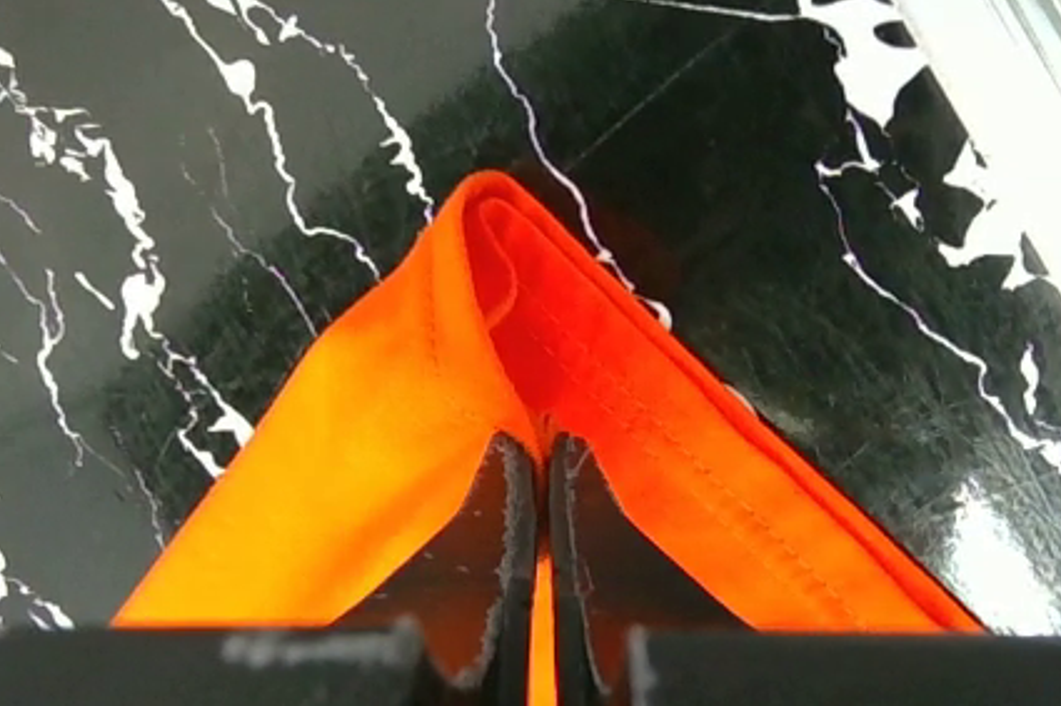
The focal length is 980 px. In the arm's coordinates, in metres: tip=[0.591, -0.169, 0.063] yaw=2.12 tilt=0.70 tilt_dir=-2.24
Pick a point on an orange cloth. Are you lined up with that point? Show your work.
Orange cloth: pixel (498, 330)
Going straight down, the gripper lands at: (601, 387)
Error right in the picture ≈ -0.020 m
Error up in the picture ≈ 0.011 m
Picture right, in the arm's axes = (cos(yaw), sin(yaw)) = (cos(2.12), sin(2.12)) = (-0.522, 0.853)
Picture up, in the arm's axes = (-sin(yaw), cos(yaw)) = (-0.853, -0.522)
Move = error right × picture right + error up × picture up = -0.020 × (-0.522, 0.853) + 0.011 × (-0.853, -0.522) = (0.001, -0.023) m
Goal = tip + move = (0.591, -0.169) + (0.001, -0.023) = (0.592, -0.192) m
Length of the move = √(0.001² + (-0.023)²) = 0.023 m
Lined up (within 0.02 m)? 0.023 ≥ 0.02, so no
